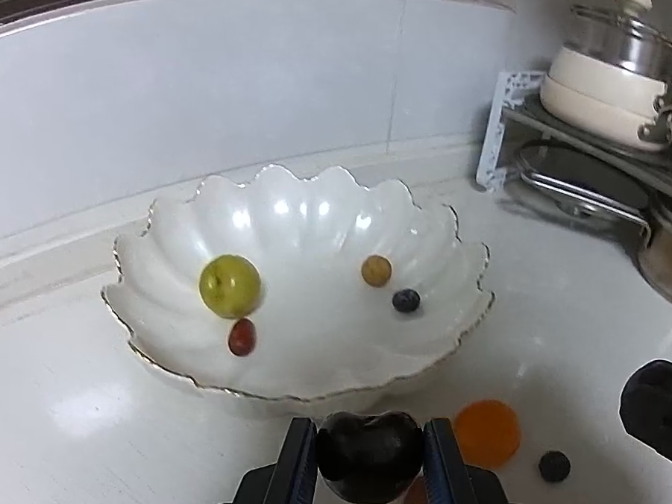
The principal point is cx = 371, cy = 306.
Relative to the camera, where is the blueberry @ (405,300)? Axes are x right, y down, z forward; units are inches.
1.1, -0.4, 14.4
